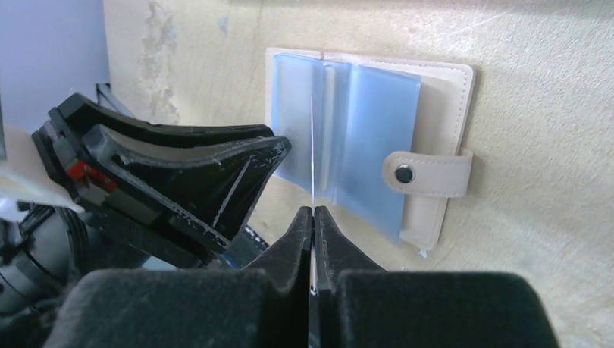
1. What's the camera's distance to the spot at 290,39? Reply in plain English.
Approximately 242 mm.
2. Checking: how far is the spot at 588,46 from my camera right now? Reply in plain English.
Somewhere near 126 mm.
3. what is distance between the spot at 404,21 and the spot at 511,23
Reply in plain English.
54 mm or so.
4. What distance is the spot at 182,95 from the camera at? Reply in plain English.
The depth is 385 mm.
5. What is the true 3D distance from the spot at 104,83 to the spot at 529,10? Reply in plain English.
Roughly 663 mm in a straight line.
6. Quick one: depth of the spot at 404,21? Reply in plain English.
Approximately 178 mm.
